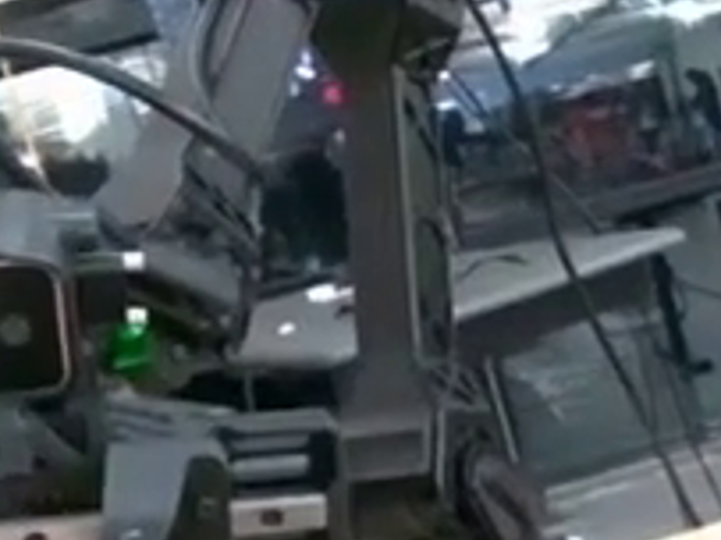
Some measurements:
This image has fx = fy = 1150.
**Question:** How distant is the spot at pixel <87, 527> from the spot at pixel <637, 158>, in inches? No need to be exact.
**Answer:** Just about 139 inches.

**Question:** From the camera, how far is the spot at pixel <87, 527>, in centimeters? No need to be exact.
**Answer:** It's 31 centimeters away.

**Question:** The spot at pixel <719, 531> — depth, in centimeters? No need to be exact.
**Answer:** About 72 centimeters.

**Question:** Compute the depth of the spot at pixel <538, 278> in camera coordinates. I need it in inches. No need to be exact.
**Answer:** Roughly 47 inches from the viewpoint.

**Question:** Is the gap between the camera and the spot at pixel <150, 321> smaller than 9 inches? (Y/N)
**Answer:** N

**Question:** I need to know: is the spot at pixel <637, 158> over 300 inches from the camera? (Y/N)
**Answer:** N

